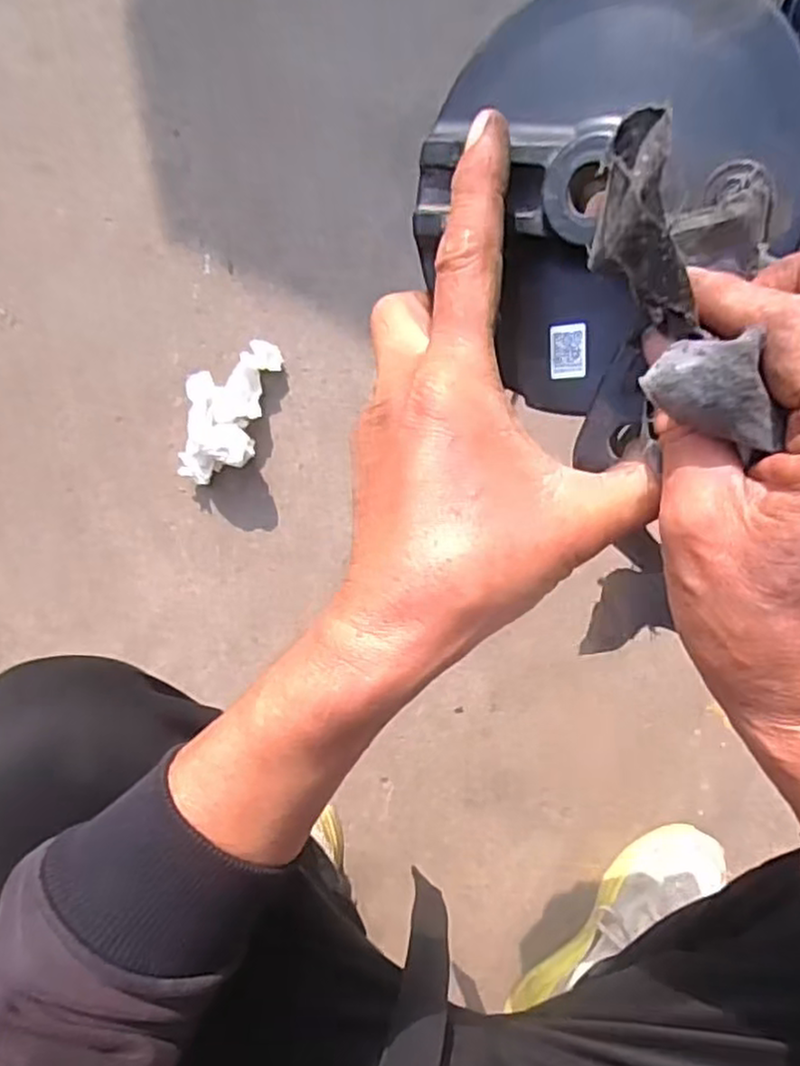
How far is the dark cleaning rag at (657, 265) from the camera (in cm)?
19.7
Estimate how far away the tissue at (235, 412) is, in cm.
62.4
